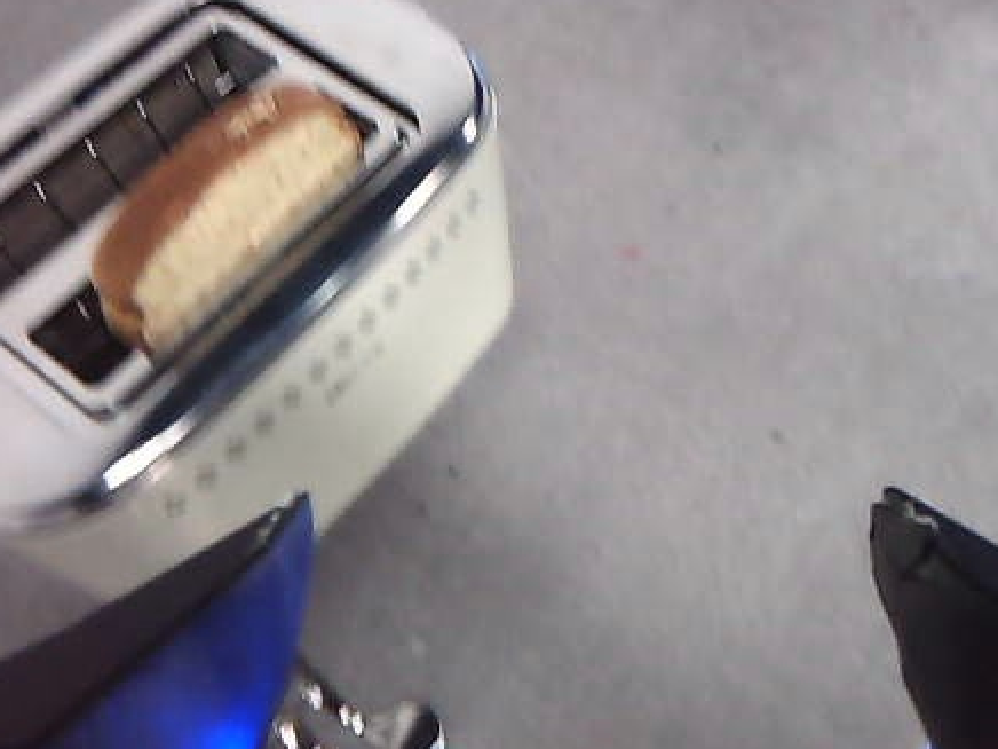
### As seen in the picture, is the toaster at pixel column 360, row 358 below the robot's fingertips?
No

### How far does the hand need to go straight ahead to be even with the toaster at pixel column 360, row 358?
267 mm

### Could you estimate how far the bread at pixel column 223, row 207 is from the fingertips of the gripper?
238 mm

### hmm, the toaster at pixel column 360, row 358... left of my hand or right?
Left

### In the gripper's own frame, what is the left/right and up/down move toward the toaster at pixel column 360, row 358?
Left 93 mm, down 88 mm

